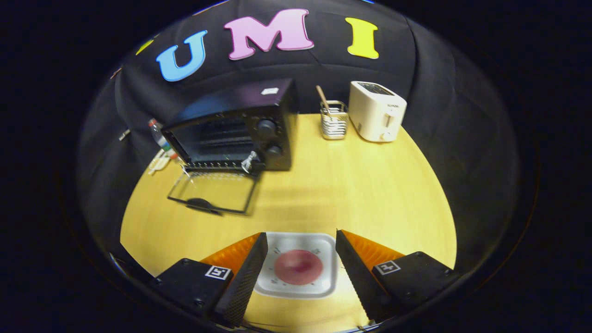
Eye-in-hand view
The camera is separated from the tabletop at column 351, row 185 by 33.2 centimetres.
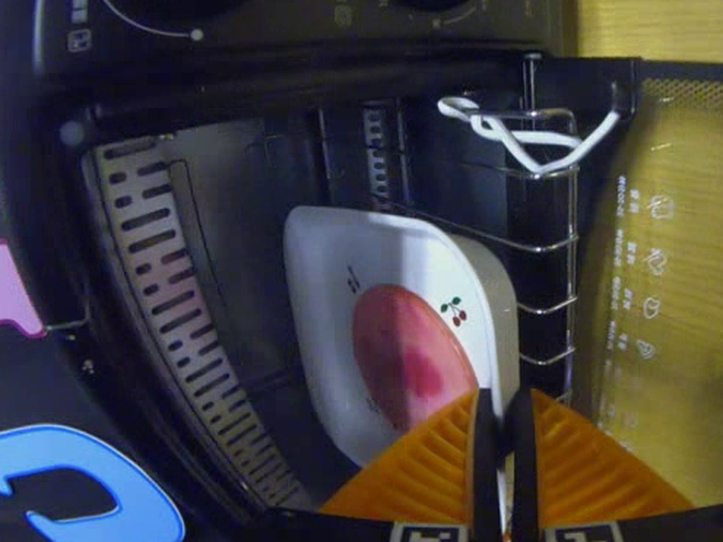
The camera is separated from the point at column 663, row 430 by 16.9 centimetres.
